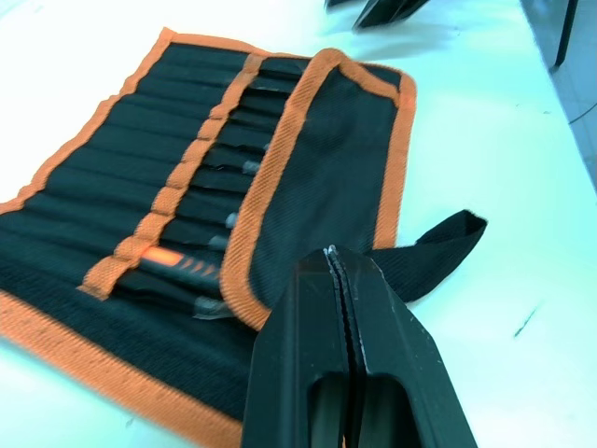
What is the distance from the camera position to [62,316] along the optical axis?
124 millimetres

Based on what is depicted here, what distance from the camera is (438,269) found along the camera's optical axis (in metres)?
0.130

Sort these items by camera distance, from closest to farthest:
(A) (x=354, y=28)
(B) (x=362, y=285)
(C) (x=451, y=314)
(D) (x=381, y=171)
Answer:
(B) (x=362, y=285) → (C) (x=451, y=314) → (D) (x=381, y=171) → (A) (x=354, y=28)

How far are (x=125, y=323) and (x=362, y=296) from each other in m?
0.091

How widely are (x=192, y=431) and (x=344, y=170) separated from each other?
118mm

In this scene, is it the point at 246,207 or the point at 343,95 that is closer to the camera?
the point at 246,207

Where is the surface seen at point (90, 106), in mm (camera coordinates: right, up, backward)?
(-116, 65, -203)

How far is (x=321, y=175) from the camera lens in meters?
0.166

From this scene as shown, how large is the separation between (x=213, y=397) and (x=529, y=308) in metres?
0.112

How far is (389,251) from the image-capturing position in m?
0.129

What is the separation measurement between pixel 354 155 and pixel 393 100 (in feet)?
0.163

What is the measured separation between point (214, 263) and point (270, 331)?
0.253ft

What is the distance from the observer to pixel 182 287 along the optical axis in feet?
0.438

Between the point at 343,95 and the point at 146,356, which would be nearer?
the point at 146,356

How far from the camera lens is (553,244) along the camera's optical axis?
0.476ft

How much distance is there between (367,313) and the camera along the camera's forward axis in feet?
0.214

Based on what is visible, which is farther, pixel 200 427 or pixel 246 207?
pixel 246 207

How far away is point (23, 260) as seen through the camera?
139 millimetres

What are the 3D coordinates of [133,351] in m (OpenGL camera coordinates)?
(-0.053, -0.041, -0.117)

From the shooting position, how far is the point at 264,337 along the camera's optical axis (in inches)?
2.58

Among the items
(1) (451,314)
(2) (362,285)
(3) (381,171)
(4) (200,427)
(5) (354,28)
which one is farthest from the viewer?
(5) (354,28)

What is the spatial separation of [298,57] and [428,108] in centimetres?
8.6

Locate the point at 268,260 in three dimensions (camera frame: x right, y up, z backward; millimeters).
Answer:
(-11, -14, -137)
